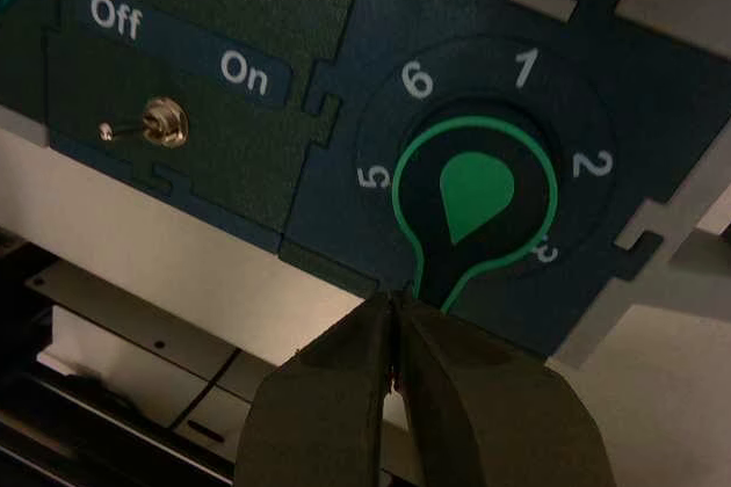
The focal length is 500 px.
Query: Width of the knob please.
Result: 4.0 cm
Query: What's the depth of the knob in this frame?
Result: 12.4 cm
